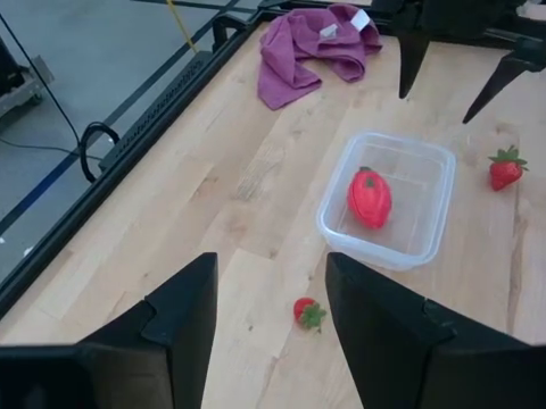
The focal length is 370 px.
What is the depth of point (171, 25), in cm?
263.8
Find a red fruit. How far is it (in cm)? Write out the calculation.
Pixel: (369, 191)
Edge pixels: (351, 184), (389, 213)
Apparent span = √((389 − 351)² + (213 − 184)²) = 48 px
Real span ≈ 5.4 cm
Distance from the camera = focal length × real span / apparent span = 370 × 5.4 / 48 = 41.6 cm
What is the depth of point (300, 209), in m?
0.460
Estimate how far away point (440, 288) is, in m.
0.378
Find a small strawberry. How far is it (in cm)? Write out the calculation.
Pixel: (507, 168)
Edge pixels: (497, 153), (513, 182)
Apparent span = √((513 − 497)² + (182 − 153)²) = 33 px
Real span ≈ 3.9 cm
Distance from the camera = focal length × real span / apparent span = 370 × 3.9 / 33 = 43.7 cm
